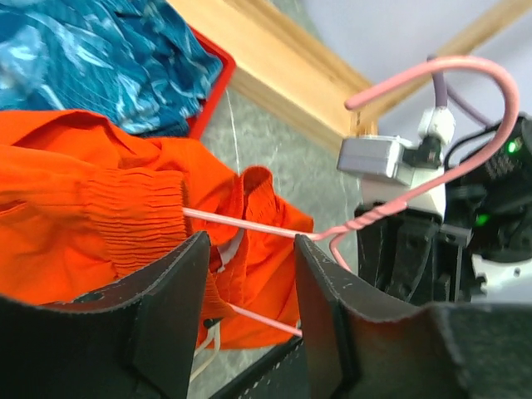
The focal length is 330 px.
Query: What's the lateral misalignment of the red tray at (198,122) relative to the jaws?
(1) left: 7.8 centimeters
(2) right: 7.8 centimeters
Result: 1
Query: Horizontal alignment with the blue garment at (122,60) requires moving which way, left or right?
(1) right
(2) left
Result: 2
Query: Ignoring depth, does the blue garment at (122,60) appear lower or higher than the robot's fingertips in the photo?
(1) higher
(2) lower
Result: 1
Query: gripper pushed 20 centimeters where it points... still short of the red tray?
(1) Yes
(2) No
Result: 1
